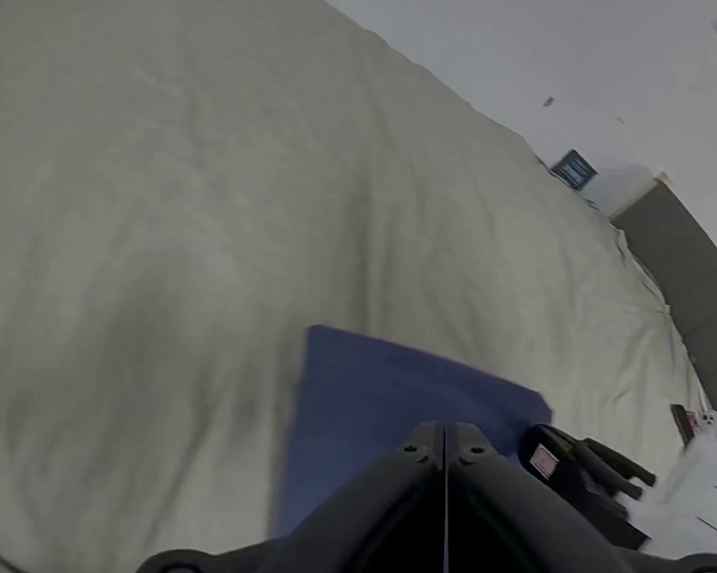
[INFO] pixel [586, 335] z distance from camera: 54.8cm
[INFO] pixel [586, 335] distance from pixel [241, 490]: 56.6cm
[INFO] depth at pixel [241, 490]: 19.0cm
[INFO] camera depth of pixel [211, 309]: 24.3cm
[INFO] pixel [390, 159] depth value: 48.5cm
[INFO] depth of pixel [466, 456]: 8.6cm
